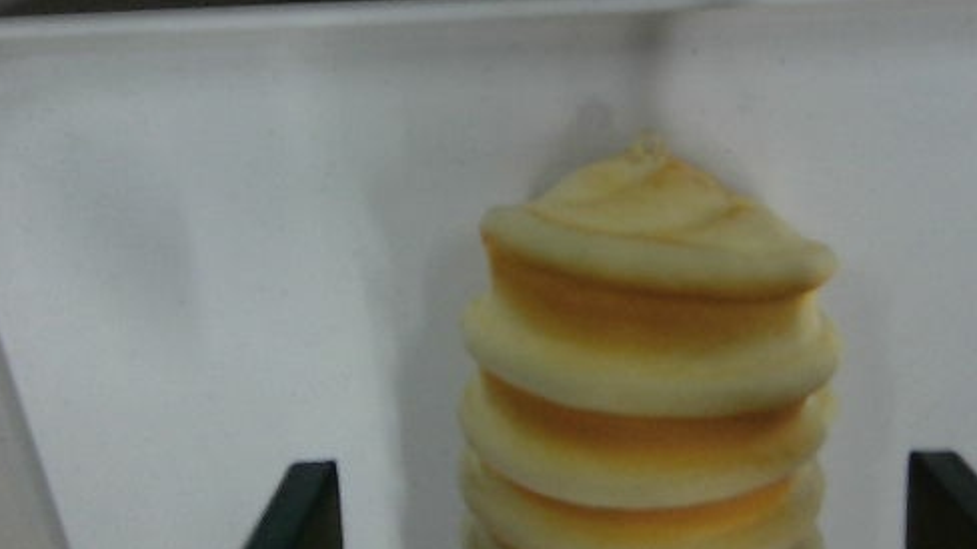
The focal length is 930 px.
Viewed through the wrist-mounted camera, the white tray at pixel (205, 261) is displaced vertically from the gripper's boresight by 0.032 metres up.
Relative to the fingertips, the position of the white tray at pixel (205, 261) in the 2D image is higher.
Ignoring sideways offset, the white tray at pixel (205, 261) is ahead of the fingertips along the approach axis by 0.022 metres.
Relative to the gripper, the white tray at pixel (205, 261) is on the left.
